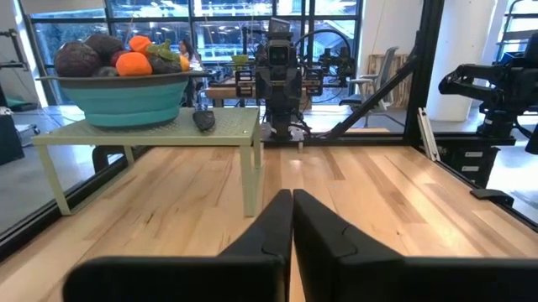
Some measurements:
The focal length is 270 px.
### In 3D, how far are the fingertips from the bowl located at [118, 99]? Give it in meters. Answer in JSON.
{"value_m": 0.355}

